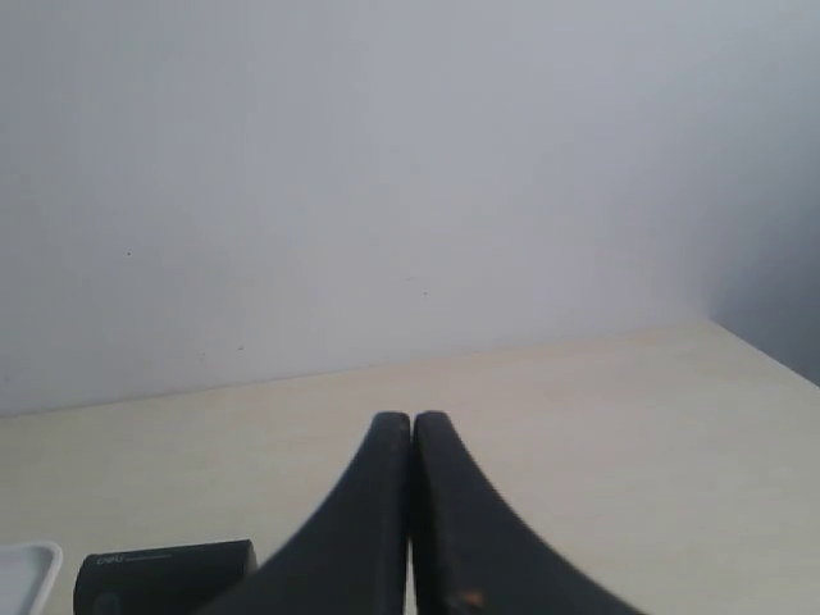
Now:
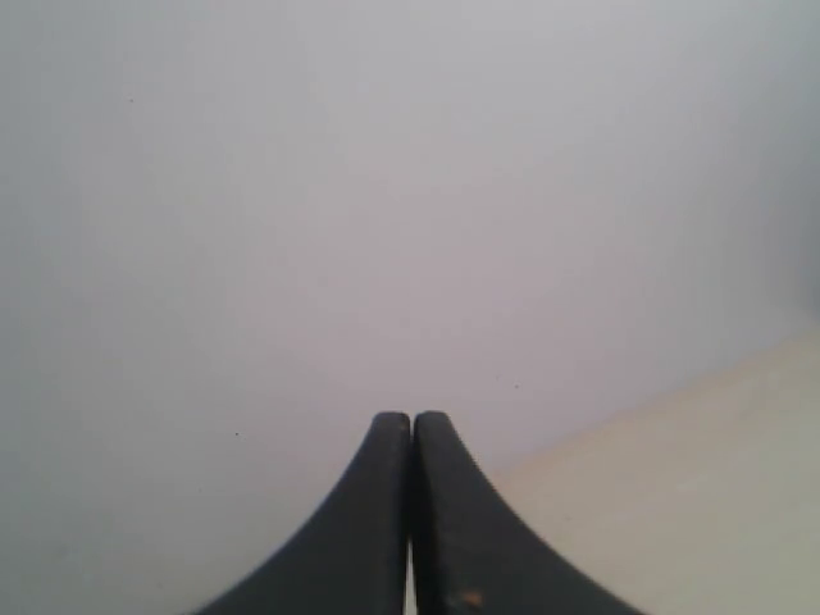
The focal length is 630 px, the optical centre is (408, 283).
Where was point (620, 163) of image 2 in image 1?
[596, 105]
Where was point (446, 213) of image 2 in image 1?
[413, 95]
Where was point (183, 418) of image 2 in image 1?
[72, 218]
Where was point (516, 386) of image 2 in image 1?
[424, 290]
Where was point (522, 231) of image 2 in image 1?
[480, 140]
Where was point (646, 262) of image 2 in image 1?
[583, 210]
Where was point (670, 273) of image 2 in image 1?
[600, 228]
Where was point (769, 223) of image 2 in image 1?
[703, 210]
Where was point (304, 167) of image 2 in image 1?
out of view
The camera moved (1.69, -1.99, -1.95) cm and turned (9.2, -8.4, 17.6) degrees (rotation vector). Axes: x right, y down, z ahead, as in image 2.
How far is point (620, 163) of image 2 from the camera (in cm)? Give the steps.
In image 1: (596, 105)
Lens distortion: small
Without the rotation = (596, 105) rotated by (-9.2, 8.4, -17.6) degrees = (641, 141)
Disparity in y = 141 - 163 = -22 px
Pixels from centre = 141 - 283 = -142 px
Depth = (focal length * move down - pixels from centre * move ahead) / disparity = (630 * (-1.99) - (-142) * (-1.95)) / (-22) = (-1253.7 - 276.9) / (-22) = -1530.6 / (-22) = 69.6 cm
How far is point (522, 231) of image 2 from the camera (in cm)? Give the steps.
In image 1: (480, 140)
Lens distortion: small
Without the rotation = (480, 140) rotated by (-9.2, 8.4, -17.6) degrees = (540, 211)
Disparity in y = 211 - 231 = -20 px
Pixels from centre = 211 - 283 = -72 px
Depth = (focal length * move down - pixels from centre * move ahead) / disparity = (630 * (-1.99) - (-72) * (-1.95)) / (-20) = (-1253.7 - 140.4) / (-20) = -1394.1 / (-20) = 69.7 cm
